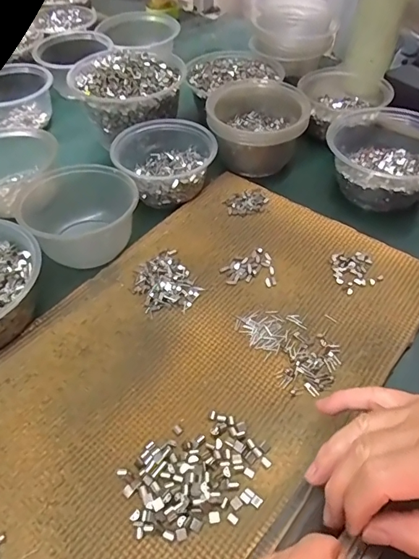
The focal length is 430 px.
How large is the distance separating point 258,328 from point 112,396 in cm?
13.1

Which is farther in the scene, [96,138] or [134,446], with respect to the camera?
[96,138]

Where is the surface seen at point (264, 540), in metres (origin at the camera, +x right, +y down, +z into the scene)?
(0.034, 0.162, 0.266)

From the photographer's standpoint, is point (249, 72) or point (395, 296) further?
point (249, 72)

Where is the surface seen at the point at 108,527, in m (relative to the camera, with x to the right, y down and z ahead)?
(-0.064, 0.157, 0.273)

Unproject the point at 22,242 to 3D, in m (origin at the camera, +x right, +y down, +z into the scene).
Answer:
(-0.164, -0.033, 0.377)

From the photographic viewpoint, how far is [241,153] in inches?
19.04

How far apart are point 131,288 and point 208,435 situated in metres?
0.155

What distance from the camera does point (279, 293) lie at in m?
0.393

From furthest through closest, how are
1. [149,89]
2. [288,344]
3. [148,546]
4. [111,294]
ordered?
[149,89]
[111,294]
[288,344]
[148,546]

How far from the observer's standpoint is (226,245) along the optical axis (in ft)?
1.425

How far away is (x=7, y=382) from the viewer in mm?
342

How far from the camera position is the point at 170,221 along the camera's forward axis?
460mm

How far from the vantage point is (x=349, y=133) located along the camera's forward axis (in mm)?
519

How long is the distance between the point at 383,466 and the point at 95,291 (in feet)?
0.915

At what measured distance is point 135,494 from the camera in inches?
11.19

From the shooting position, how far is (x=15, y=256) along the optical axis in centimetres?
37.6

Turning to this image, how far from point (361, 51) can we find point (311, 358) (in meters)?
0.442

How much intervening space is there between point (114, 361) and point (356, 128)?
0.396m

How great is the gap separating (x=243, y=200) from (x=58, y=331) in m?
0.235

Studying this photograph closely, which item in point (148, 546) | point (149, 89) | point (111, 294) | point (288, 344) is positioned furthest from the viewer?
point (149, 89)

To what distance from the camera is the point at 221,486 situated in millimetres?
285
